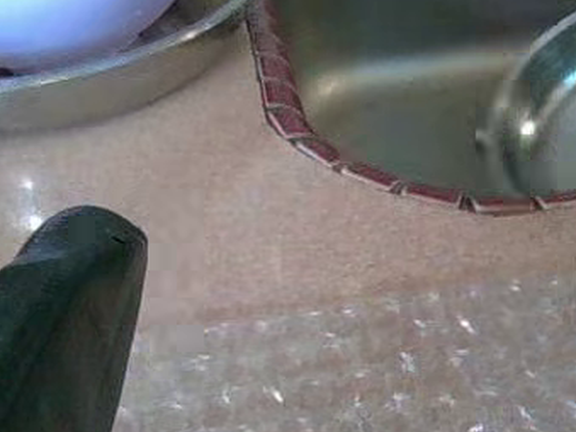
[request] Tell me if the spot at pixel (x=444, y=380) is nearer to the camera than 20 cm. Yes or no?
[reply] yes
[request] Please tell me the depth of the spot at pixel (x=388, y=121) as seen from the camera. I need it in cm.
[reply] 44.2 cm
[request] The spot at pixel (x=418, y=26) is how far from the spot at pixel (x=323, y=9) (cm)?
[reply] 7.8 cm
